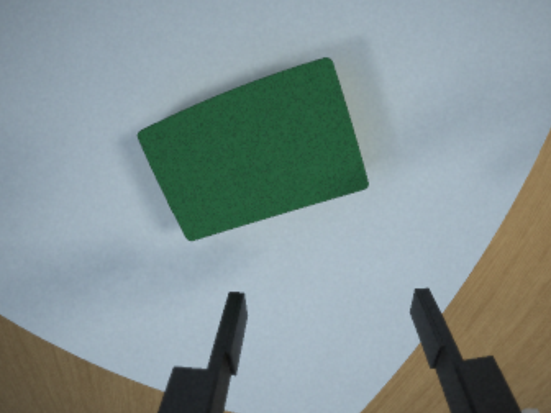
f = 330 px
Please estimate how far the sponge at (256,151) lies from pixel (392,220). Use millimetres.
103 mm.
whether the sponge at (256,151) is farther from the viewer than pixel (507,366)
No.
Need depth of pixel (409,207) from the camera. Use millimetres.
207 mm.
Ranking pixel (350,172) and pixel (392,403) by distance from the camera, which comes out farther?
Pixel (392,403).
